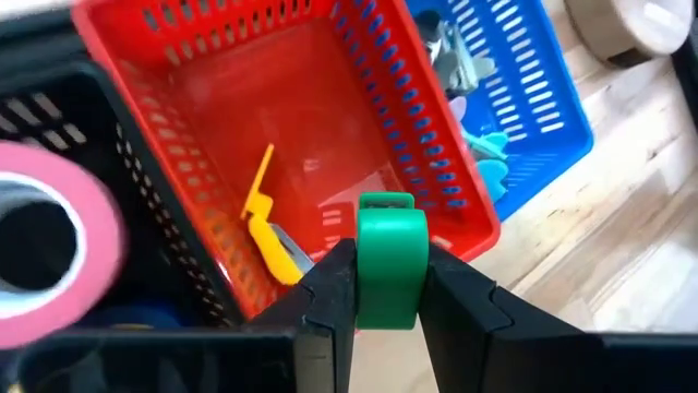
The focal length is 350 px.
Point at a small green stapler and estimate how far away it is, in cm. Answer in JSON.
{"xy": [389, 257], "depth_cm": 8.7}
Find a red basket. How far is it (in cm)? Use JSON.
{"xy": [164, 66], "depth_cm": 16.1}
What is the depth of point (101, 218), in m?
0.115
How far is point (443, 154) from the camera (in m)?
0.164
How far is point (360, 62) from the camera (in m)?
0.184
